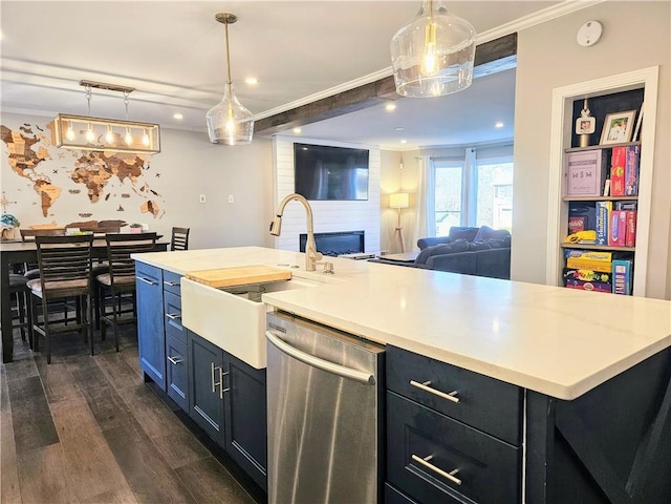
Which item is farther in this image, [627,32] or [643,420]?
[627,32]

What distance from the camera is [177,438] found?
7.88 ft

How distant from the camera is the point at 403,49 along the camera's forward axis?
74.1 inches

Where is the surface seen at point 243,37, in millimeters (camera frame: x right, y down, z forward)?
(-655, -1532, 3135)

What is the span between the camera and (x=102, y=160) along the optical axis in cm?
567

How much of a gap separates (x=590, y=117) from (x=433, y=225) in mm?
6055

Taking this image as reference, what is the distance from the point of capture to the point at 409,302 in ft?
5.07

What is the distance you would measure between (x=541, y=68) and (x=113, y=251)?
3646 mm

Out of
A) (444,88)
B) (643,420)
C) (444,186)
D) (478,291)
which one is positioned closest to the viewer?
(643,420)

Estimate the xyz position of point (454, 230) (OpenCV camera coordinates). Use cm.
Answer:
(219, -40, 809)

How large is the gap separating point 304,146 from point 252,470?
621 cm

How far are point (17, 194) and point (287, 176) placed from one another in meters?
3.65

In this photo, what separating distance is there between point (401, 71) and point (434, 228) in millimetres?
7148

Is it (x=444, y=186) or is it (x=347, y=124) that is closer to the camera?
(x=347, y=124)

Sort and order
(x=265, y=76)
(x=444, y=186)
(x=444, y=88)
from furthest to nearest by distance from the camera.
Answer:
(x=444, y=186) > (x=265, y=76) > (x=444, y=88)

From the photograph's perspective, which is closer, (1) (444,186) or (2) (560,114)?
(2) (560,114)

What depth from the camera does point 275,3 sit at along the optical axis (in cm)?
262

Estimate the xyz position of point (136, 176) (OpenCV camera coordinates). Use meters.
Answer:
(-2.70, -1.02, 5.95)

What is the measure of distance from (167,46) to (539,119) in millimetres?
2720

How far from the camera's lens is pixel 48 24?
2.88 m

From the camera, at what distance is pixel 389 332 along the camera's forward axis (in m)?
1.19

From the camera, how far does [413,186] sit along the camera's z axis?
30.1ft

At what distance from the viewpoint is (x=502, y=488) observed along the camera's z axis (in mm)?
940
